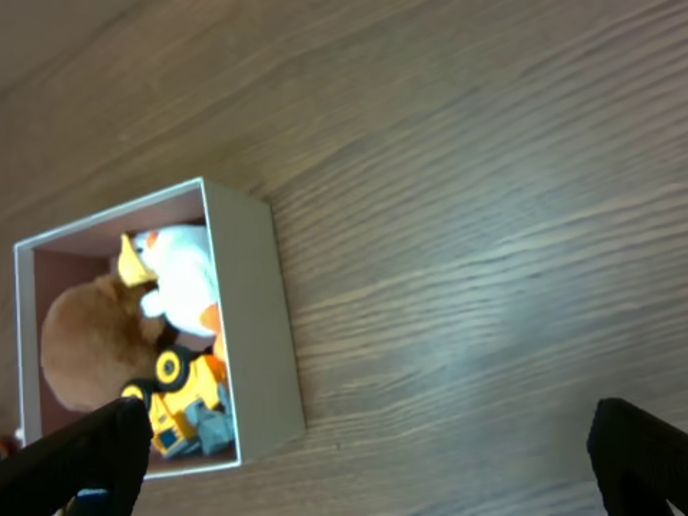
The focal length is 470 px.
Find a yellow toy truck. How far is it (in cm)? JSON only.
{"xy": [181, 394], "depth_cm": 34.3}
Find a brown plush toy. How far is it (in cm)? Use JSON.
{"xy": [101, 337], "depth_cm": 36.1}
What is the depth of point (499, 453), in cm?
32.0
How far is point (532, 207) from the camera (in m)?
0.333
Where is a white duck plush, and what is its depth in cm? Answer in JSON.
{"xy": [164, 255], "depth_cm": 36.6}
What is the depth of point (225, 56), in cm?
44.7
